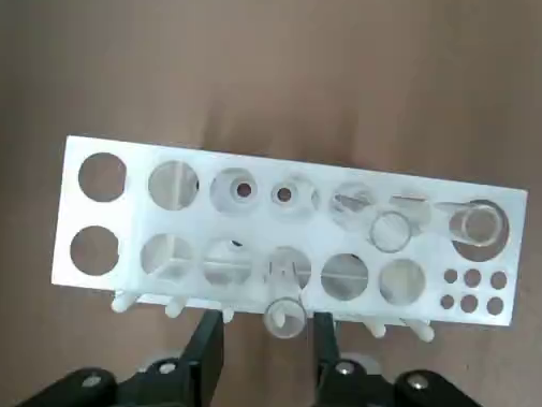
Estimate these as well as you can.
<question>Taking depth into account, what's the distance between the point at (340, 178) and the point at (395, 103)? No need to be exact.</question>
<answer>Taking depth into account, the point at (340, 178) and the point at (395, 103) are 5 inches apart.</answer>
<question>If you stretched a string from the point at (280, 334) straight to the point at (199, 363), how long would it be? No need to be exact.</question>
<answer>Measured in 3D, the distance from the point at (280, 334) to the point at (199, 363) is 3 inches.</answer>
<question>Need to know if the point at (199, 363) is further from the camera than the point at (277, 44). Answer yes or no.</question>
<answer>no</answer>
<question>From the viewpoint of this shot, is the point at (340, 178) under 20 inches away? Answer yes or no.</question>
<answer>yes</answer>
